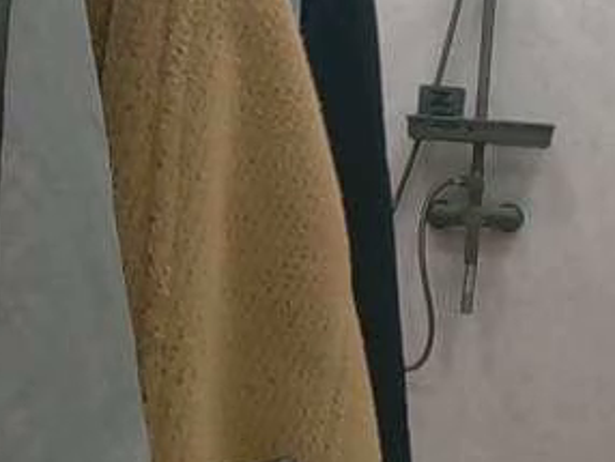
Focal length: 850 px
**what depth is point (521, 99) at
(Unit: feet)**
5.6 feet

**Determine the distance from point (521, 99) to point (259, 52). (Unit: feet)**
4.7 feet

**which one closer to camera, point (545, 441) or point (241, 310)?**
point (241, 310)

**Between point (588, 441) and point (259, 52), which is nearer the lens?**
point (259, 52)

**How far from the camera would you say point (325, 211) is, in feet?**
1.1 feet

